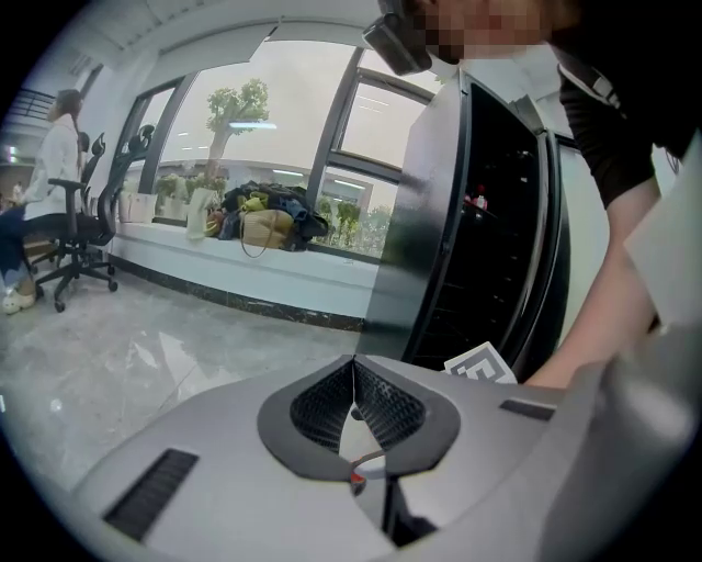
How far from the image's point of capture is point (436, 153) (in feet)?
1.292

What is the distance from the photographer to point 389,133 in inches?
39.92

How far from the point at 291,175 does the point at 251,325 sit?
1003 mm

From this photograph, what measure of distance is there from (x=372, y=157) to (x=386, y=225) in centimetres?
51.7

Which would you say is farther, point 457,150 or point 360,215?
point 360,215

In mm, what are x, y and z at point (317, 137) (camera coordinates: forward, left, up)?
(952, 242, 987)

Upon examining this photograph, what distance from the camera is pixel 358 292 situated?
36.87 inches

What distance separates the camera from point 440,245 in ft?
1.223

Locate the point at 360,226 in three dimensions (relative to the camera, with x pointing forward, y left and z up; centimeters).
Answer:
(116.4, -6.1, 36.9)

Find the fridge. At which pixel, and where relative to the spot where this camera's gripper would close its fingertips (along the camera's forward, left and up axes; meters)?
[483, 251], offset (0.376, -0.448, 0.144)

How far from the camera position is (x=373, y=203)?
3.723 feet

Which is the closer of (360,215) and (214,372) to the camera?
(214,372)

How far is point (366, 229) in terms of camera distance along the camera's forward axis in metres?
1.174

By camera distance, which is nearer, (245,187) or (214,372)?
(214,372)

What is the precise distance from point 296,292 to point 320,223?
434mm

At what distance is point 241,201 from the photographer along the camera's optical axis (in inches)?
33.22

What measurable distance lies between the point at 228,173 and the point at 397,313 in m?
1.472

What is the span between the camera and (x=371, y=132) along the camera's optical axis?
998 millimetres
